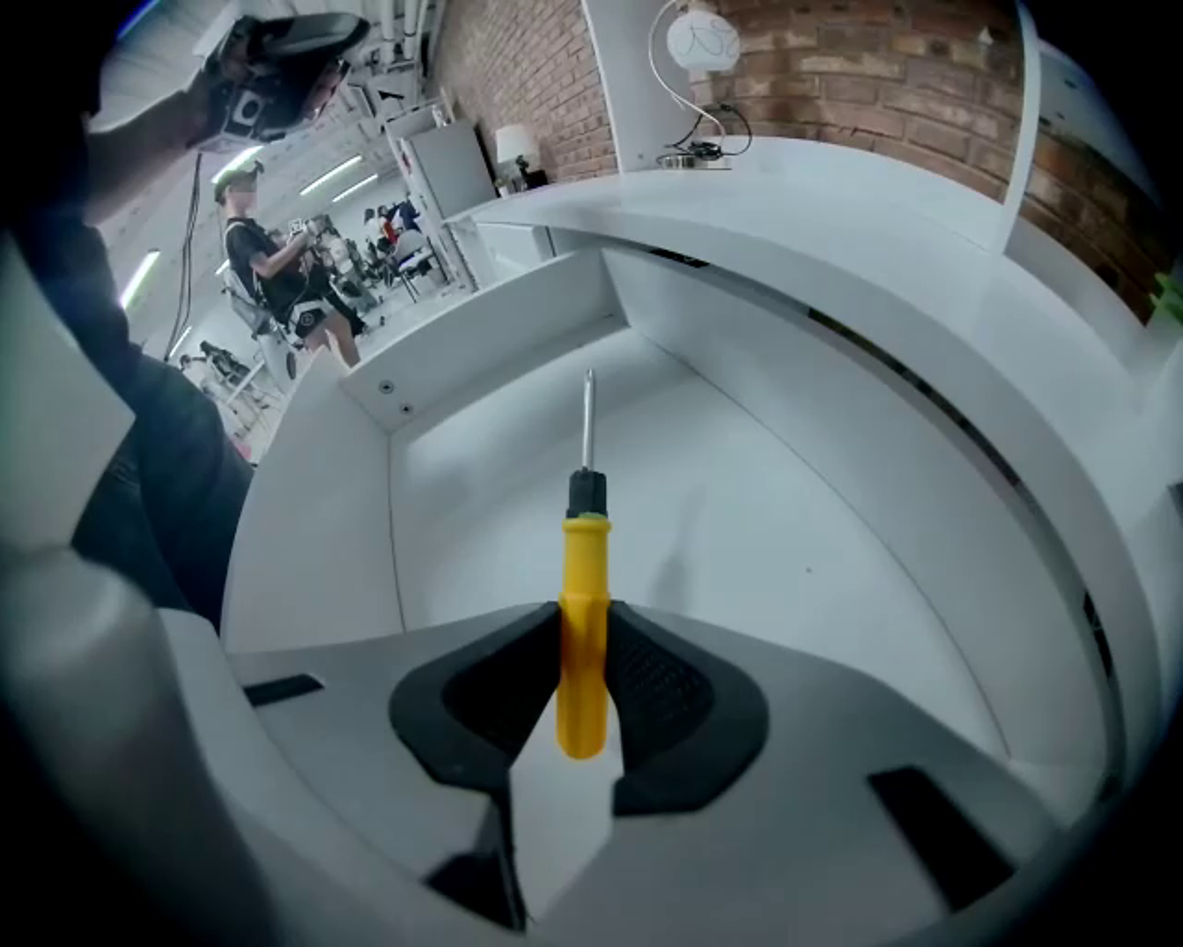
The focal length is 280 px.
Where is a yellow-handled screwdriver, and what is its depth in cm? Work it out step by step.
Location: (581, 618)
Opposite edges: (563, 564), (607, 565)
Apparent size = sqrt((607 - 563)^2 + (565 - 564)^2) = 44 px
Physical size: about 1.7 cm
Depth = focal length * physical size / apparent size = 280 * 1.7 / 44 = 10.8 cm
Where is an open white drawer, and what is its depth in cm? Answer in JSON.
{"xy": [464, 463], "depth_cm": 21.9}
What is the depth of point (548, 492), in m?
0.188
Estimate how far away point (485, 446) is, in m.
0.224
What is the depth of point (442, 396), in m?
0.273
